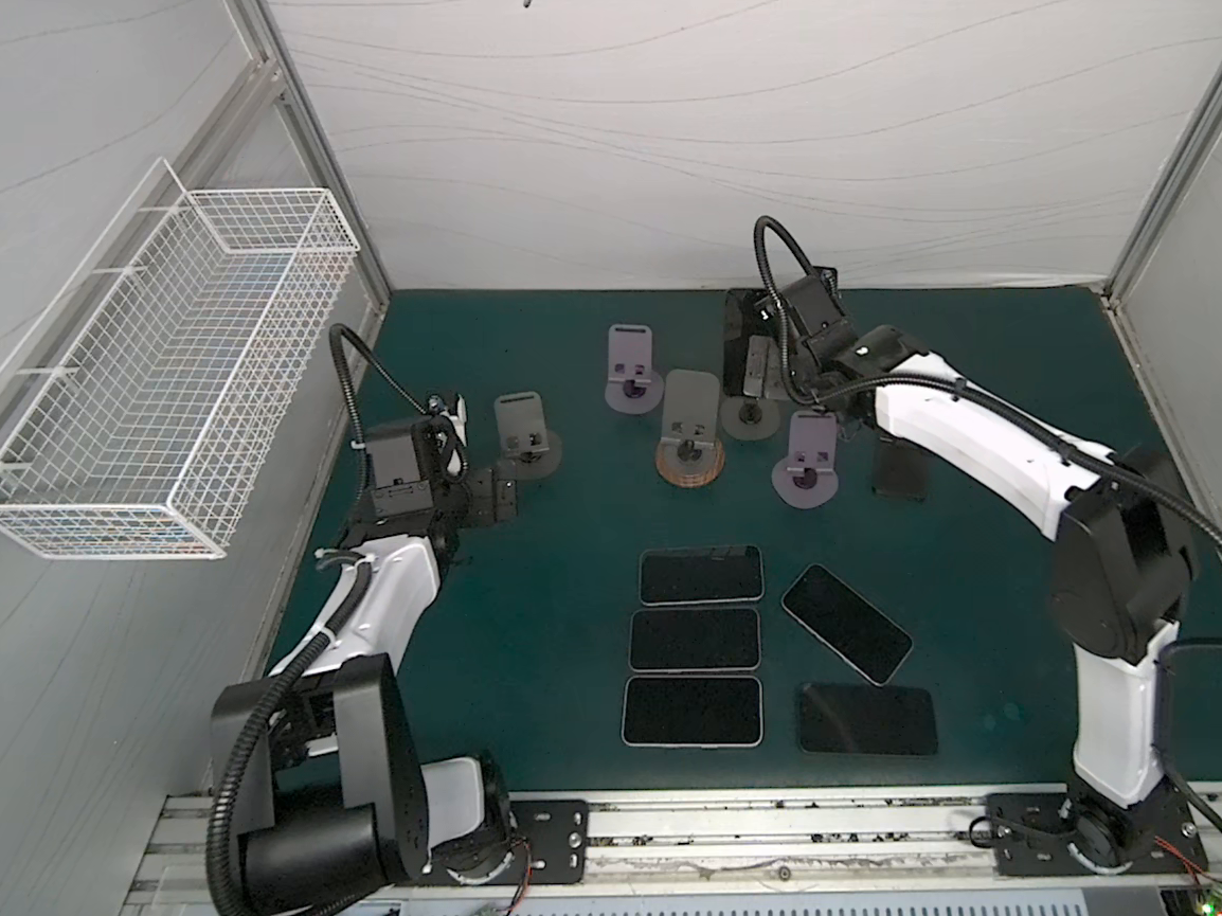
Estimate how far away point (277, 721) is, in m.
0.454
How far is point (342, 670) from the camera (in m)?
0.446
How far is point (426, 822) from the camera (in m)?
0.471
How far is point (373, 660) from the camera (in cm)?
45.2
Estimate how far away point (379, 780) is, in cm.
42.5
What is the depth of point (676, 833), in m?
0.763
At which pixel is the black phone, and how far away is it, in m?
(834, 720), 1.049 m
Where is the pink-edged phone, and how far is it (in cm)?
(729, 640), 89.1 cm
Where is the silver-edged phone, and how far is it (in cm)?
(816, 602), 91.0 cm
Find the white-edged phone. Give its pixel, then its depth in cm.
(706, 712), 83.3 cm
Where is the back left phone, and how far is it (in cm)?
(742, 575), 91.9 cm
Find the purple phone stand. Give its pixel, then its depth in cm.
(810, 469), 97.4 cm
